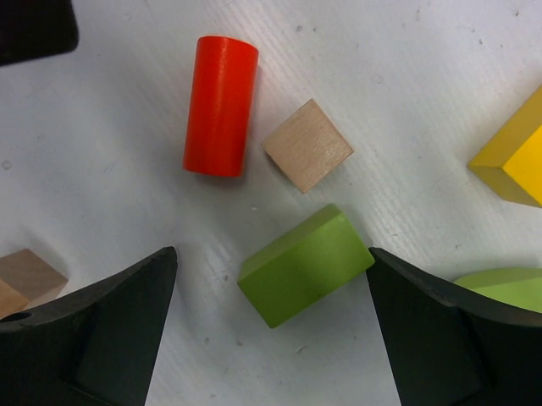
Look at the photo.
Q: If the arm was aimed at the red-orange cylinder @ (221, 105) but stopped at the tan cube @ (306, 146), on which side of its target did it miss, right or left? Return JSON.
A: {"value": "right"}
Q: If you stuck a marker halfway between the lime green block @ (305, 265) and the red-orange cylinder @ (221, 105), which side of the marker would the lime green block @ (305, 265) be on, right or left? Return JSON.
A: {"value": "right"}
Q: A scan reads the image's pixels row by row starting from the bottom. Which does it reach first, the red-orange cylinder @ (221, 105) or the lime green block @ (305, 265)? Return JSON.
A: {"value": "the lime green block"}
